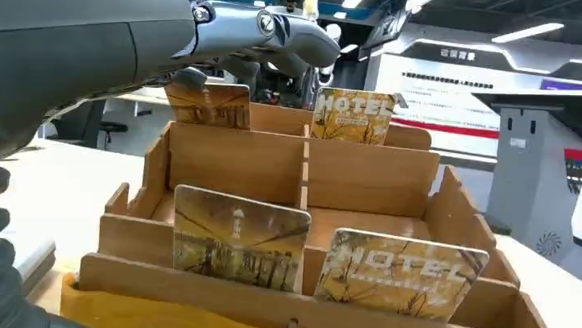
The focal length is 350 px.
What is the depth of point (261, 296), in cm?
13.8
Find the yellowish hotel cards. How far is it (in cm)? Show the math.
Pixel: (241, 238)
Edge pixels: (174, 225), (302, 252)
Apparent size = √((302 - 174)² + (252 - 225)²) = 131 px
True size ≈ 5.1 cm
Depth = focal length · true size / apparent size = 350 · 5.1 / 131 = 13.6 cm
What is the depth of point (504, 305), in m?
0.15
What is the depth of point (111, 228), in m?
0.16
